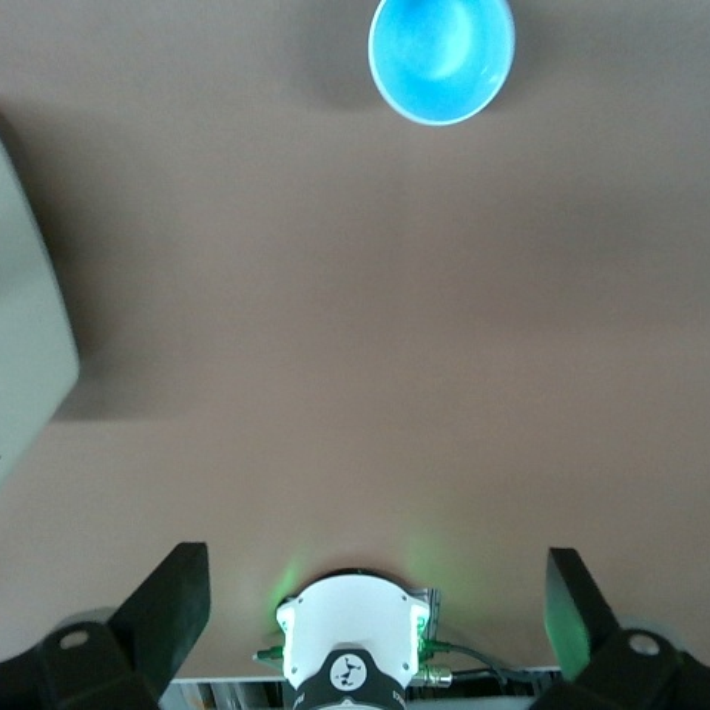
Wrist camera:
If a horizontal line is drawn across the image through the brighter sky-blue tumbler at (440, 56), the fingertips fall below it.
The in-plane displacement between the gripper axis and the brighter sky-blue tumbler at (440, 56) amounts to 2.6 cm to the right and 23.5 cm up.
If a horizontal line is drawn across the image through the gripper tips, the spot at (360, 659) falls below it.
